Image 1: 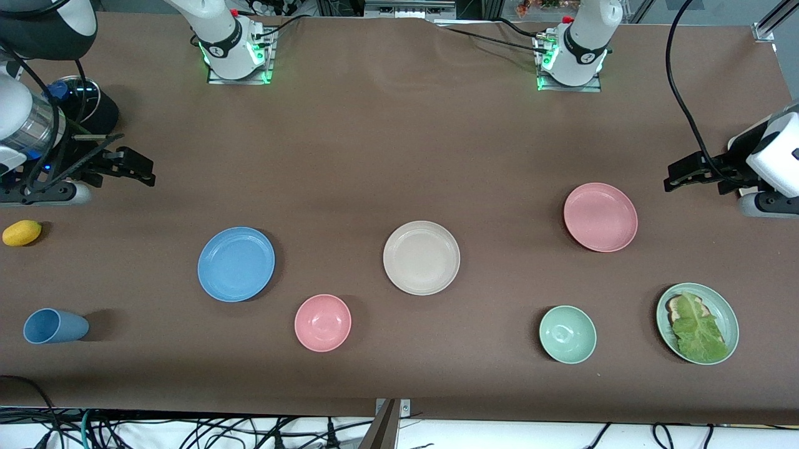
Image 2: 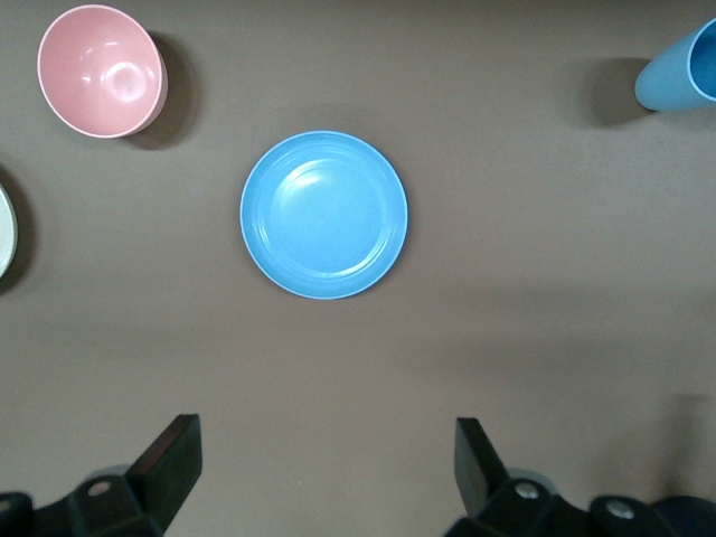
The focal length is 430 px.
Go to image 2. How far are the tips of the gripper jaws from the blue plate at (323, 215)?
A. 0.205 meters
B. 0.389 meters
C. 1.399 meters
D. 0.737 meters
B
